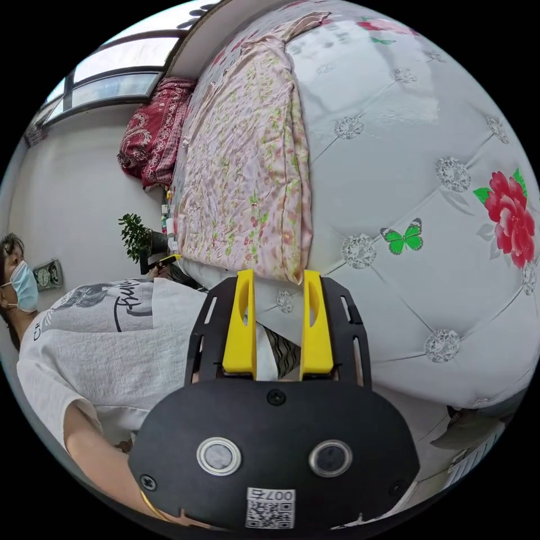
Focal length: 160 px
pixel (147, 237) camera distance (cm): 100.1
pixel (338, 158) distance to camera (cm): 12.6
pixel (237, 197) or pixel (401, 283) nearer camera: pixel (401, 283)
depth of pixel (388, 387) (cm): 11.0
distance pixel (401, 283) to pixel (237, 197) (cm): 27.3
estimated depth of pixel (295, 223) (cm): 16.0
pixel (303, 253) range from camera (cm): 17.0
